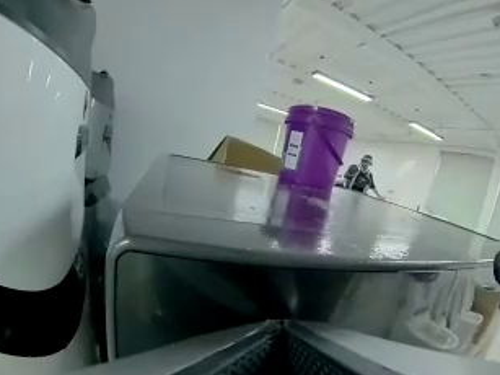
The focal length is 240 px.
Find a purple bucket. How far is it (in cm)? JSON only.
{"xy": [316, 149], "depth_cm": 53.0}
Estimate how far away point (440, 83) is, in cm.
310.4
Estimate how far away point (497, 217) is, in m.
4.331
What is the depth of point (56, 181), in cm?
26.4
